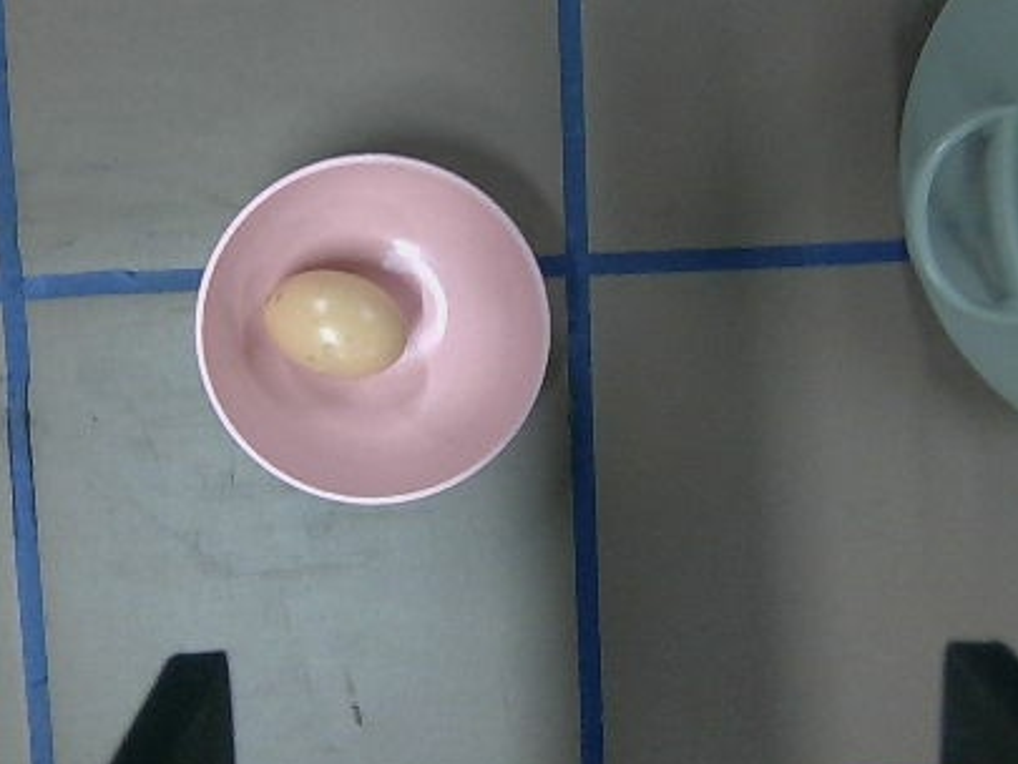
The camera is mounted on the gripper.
how wide the brown egg is?
A. 3.2 cm B. 5.6 cm
B.

width of the small pink bowl?
A. 8.0 cm B. 38.2 cm C. 22.7 cm D. 13.5 cm
D.

Range to the brown egg?
A. 93.3 cm B. 46.4 cm
B.

Determine the distance from the brown egg at [333, 322] to the small pink bowl at [393, 436].
A. 3.1 cm B. 5.7 cm
B.

